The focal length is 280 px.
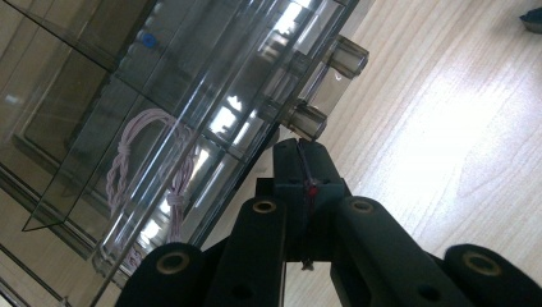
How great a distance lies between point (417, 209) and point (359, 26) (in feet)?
0.394

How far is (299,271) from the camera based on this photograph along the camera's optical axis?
0.180 m

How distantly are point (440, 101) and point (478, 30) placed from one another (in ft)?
0.157

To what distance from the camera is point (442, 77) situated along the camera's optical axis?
16.8 cm

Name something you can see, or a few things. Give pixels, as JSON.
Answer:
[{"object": "coiled pale twisted cord", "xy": [177, 200]}, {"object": "box", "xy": [160, 77]}]

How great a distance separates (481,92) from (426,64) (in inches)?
1.40

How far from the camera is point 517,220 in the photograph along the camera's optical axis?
0.160 meters

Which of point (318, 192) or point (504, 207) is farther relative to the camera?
point (504, 207)

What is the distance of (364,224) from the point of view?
2.71 inches

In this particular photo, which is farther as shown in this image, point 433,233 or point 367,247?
point 433,233

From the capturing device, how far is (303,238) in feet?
0.279

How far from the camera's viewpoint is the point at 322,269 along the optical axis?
177 mm

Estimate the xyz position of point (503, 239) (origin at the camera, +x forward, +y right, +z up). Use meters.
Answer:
(0.161, 0.135, -0.050)

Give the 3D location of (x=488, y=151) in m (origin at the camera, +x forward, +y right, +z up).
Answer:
(0.163, 0.129, 0.001)

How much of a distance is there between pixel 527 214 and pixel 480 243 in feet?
0.101

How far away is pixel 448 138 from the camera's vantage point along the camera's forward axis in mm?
167

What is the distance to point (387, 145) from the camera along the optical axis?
0.172 metres

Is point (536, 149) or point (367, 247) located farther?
point (536, 149)
